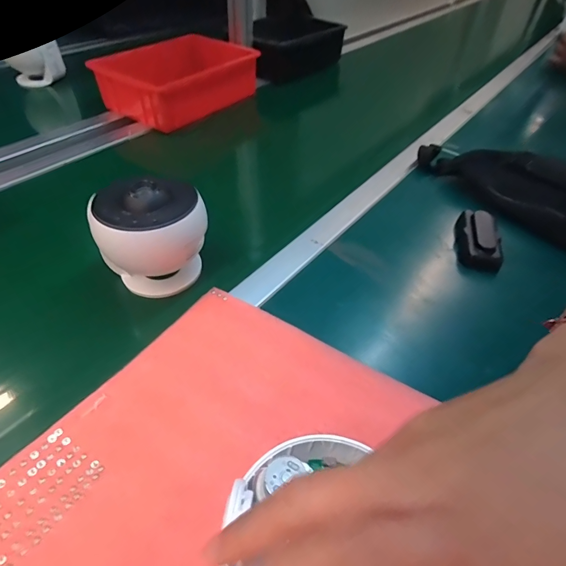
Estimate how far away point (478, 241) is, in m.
0.490
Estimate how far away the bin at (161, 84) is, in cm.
79.7
